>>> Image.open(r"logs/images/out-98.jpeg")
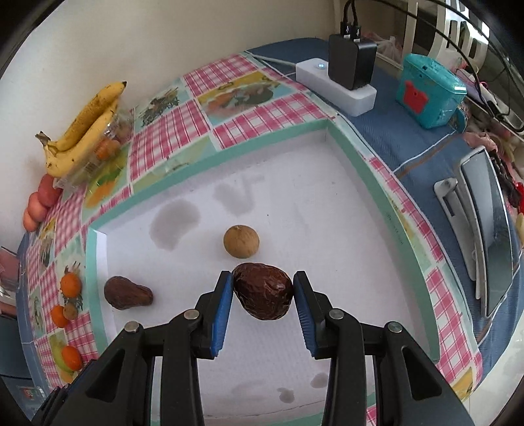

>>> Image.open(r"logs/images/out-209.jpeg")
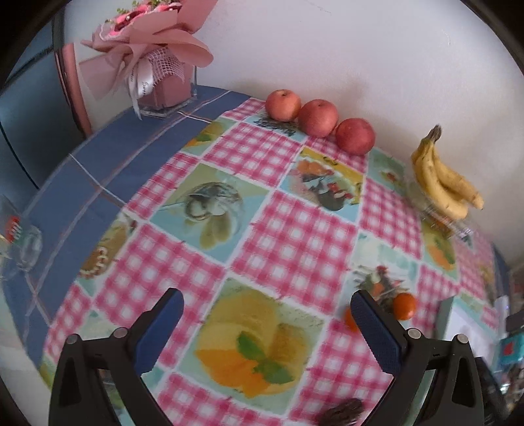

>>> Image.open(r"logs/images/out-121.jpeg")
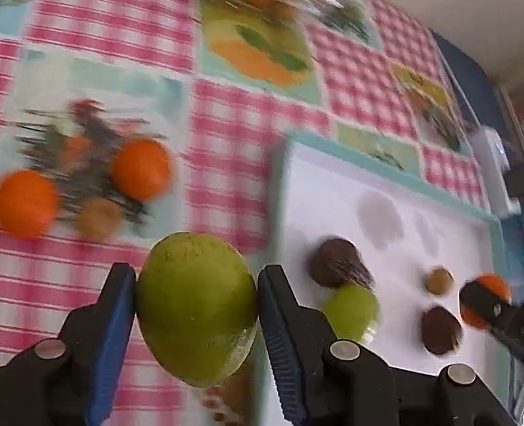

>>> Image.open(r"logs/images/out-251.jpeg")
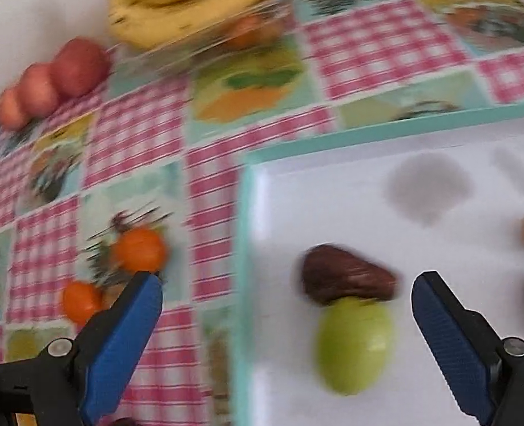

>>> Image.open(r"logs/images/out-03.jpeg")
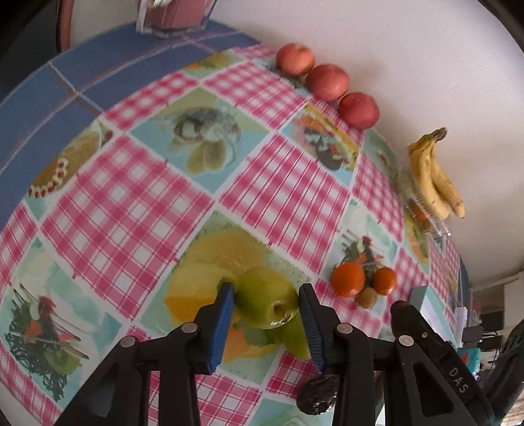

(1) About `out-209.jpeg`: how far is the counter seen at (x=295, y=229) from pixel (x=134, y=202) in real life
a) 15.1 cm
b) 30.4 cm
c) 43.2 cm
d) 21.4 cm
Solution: d) 21.4 cm
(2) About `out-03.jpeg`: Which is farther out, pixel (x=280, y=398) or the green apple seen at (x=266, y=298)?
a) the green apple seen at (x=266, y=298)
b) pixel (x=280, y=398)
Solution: b) pixel (x=280, y=398)
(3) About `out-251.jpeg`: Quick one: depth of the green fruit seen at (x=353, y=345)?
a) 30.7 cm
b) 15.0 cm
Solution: b) 15.0 cm
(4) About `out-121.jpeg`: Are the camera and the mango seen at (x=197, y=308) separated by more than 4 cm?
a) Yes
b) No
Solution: a) Yes
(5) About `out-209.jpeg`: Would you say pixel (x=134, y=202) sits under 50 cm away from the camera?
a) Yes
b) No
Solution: a) Yes
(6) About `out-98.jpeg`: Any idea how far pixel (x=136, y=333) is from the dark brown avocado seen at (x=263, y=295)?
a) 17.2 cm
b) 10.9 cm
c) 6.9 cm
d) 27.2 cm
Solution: c) 6.9 cm
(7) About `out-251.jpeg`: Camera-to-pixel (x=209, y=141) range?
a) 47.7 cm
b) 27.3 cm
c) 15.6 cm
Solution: b) 27.3 cm
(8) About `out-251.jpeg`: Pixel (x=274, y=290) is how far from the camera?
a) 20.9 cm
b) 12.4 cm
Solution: a) 20.9 cm
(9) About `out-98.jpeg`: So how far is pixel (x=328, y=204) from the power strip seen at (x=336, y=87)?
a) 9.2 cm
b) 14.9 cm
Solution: b) 14.9 cm
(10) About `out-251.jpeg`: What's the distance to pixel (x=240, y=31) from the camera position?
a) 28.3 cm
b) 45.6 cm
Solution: a) 28.3 cm
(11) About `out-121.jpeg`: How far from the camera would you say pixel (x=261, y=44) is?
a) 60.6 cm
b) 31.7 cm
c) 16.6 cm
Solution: b) 31.7 cm
